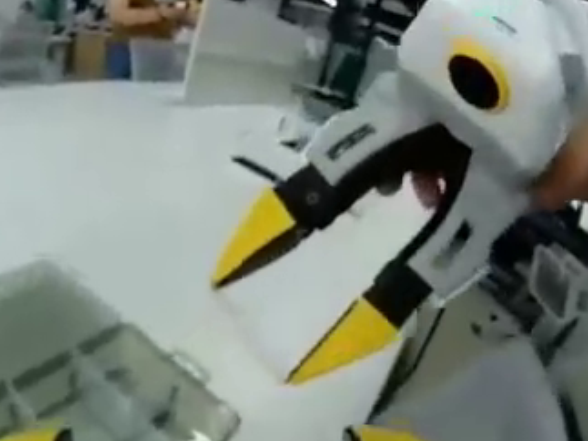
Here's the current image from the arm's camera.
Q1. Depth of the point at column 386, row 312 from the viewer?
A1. 14.9 centimetres.

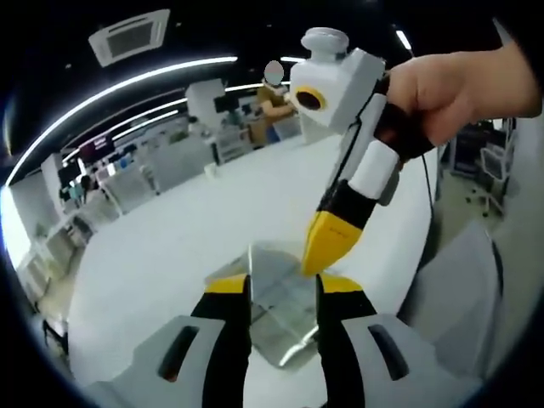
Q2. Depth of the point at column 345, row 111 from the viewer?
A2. 12.4 centimetres.

